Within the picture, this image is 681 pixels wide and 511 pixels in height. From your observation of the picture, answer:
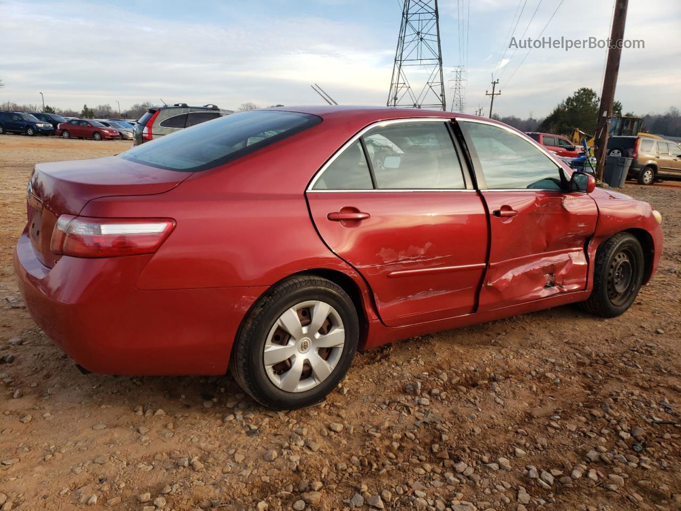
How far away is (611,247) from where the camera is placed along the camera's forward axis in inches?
159

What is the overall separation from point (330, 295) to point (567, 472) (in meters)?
1.35

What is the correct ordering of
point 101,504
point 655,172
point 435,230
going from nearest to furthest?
point 101,504
point 435,230
point 655,172

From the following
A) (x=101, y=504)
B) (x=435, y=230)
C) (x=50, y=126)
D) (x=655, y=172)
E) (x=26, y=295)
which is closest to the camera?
(x=101, y=504)

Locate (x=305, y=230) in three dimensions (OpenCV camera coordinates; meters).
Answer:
(-0.17, -0.12, 2.51)

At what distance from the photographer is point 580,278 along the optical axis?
3.92 meters

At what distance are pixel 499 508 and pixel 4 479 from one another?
202 centimetres

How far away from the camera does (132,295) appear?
7.18 feet

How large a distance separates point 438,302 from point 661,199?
12971mm

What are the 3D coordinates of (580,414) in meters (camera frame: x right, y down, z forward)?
(1.30, 0.86, 2.81)

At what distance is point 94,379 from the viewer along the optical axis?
2.95m

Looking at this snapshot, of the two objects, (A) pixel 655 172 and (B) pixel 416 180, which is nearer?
(B) pixel 416 180

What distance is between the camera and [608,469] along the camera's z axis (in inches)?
93.0

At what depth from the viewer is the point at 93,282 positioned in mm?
2141

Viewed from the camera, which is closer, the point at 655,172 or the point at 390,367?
the point at 390,367

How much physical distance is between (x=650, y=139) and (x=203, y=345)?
68.5 feet

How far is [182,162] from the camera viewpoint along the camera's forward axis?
268 centimetres

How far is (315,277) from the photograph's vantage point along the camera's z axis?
2.58m

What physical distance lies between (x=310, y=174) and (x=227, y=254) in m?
0.62

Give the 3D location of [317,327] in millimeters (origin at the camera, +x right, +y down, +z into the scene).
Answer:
(-117, 365, 2621)

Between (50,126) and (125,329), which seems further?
(50,126)

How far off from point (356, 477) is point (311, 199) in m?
1.31

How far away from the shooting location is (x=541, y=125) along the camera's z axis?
6322 cm
